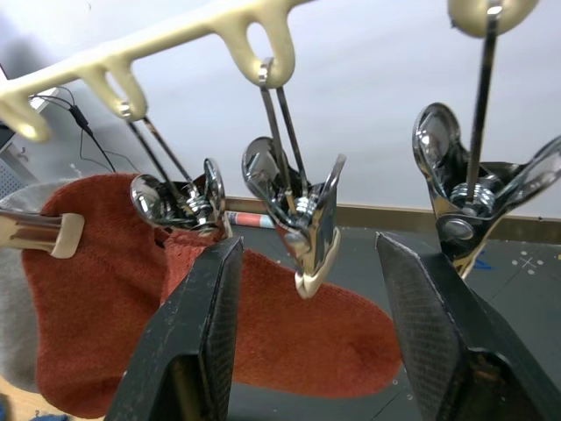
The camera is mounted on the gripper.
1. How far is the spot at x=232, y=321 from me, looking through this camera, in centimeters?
8.0 cm
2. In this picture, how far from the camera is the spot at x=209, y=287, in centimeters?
7.2 cm
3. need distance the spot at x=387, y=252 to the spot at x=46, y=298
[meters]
0.148 m
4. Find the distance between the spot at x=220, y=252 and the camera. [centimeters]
8.6 cm
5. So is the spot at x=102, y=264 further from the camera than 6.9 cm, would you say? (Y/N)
Y
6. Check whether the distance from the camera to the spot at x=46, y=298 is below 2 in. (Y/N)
N
